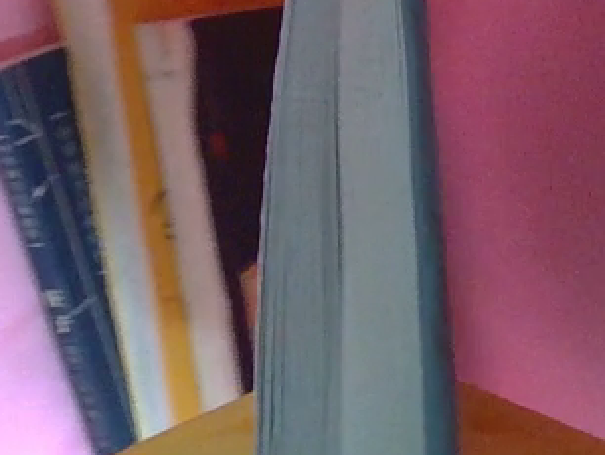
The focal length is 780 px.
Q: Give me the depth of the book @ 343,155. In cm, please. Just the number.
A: 6.4
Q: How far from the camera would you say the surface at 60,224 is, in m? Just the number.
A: 0.224
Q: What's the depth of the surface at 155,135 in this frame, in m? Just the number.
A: 0.231
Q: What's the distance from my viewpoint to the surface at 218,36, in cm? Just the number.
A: 24.4
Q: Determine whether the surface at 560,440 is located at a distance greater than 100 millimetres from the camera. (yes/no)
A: no
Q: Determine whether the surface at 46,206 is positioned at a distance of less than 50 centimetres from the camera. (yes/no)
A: yes
